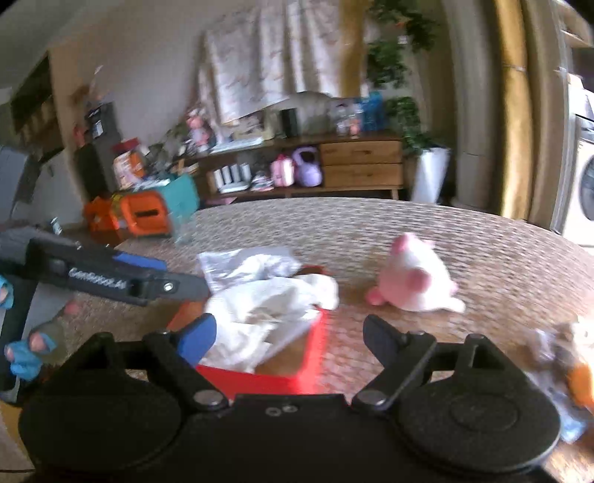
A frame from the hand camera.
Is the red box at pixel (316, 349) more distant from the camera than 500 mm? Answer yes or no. no
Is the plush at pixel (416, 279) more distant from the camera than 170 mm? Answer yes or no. yes
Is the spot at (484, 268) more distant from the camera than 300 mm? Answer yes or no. yes
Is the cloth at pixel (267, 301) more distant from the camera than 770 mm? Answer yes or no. no
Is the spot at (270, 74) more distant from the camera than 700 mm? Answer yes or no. yes
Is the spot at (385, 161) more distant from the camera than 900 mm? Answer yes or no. yes
